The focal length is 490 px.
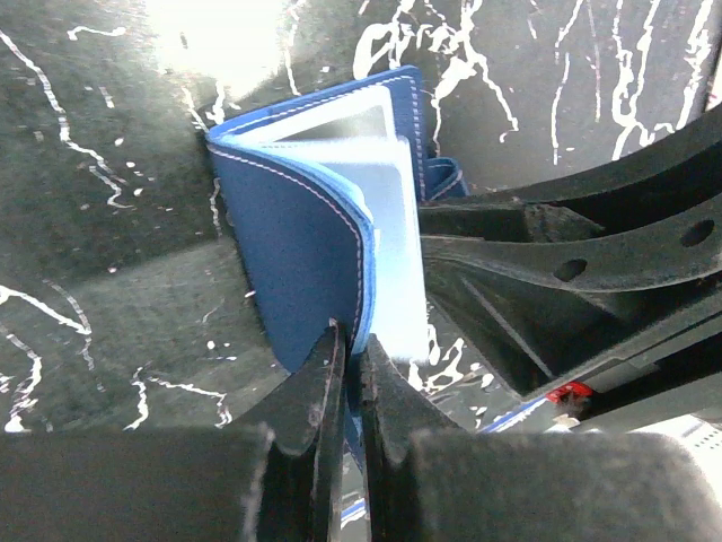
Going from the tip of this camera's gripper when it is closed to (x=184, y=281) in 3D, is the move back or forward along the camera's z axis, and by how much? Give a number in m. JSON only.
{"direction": "forward", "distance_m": 0.030}

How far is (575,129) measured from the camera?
0.240 m

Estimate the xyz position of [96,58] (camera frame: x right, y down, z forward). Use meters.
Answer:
(-0.072, -0.058, 0.131)

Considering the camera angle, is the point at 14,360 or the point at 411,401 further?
the point at 14,360

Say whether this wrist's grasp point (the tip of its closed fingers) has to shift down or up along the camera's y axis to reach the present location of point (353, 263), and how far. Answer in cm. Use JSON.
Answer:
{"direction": "up", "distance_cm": 2.1}

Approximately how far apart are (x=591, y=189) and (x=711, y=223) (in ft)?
0.161

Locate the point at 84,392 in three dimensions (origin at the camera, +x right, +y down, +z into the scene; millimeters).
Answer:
(-105, 46, 183)

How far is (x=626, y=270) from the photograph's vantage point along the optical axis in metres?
0.122

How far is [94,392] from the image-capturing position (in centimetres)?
18.5

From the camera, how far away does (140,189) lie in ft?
0.507

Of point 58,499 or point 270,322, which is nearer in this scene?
point 58,499

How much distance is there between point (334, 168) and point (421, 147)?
0.060m

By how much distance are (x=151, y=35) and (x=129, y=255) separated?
7.0cm

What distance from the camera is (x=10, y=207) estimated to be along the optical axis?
139 mm

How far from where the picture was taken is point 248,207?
0.510ft

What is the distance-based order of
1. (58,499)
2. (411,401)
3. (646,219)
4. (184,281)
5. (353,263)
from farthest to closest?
(184,281) > (646,219) > (353,263) > (411,401) > (58,499)

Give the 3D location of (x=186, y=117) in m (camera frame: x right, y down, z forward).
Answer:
(-0.054, -0.047, 0.150)

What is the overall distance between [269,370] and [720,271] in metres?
0.175

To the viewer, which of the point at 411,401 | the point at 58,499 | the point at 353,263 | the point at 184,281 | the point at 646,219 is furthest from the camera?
the point at 184,281

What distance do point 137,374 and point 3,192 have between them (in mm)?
84

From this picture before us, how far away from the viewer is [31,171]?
5.40 inches

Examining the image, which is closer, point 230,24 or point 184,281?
point 230,24

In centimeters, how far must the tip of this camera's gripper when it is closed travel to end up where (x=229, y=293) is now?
6.5

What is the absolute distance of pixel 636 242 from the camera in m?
0.126

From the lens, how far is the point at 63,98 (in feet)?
0.434

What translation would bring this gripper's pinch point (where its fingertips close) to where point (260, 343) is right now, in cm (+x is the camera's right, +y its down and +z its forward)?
(-4.1, 1.3, 6.4)
